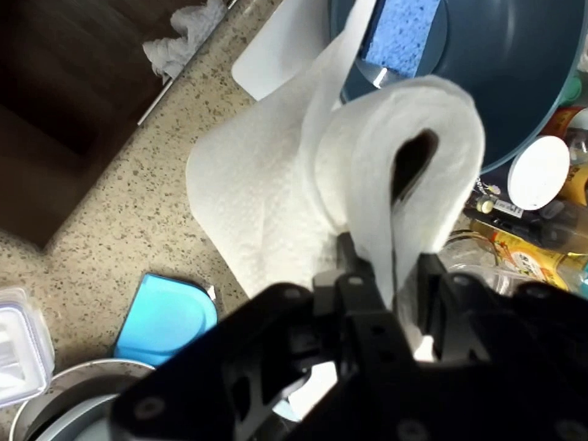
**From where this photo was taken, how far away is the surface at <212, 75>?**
Its depth is about 0.470 m.

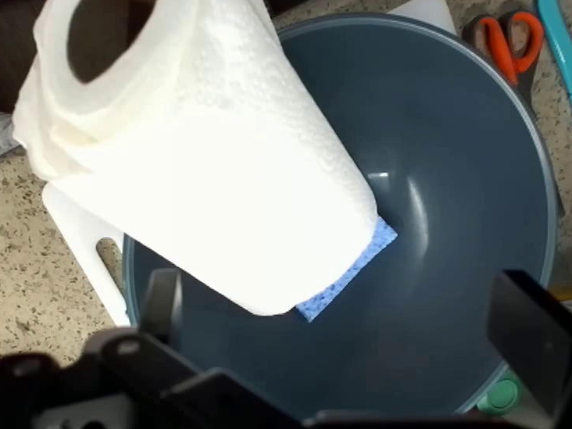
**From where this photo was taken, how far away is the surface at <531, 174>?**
Its depth is about 0.411 m.

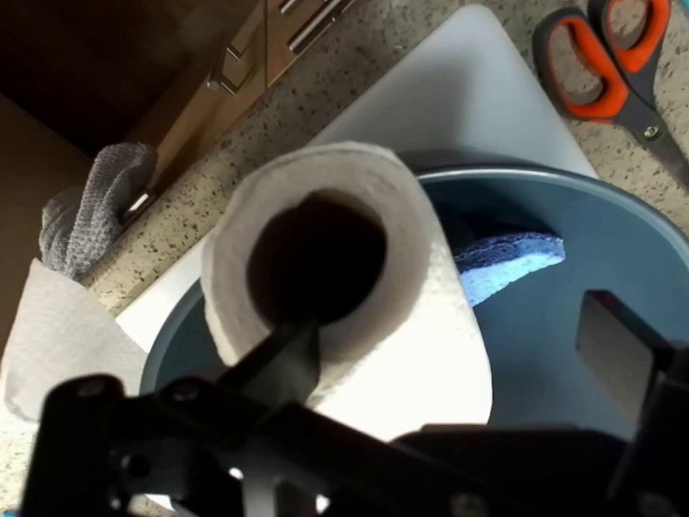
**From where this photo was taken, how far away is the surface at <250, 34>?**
Its depth is about 0.679 m.

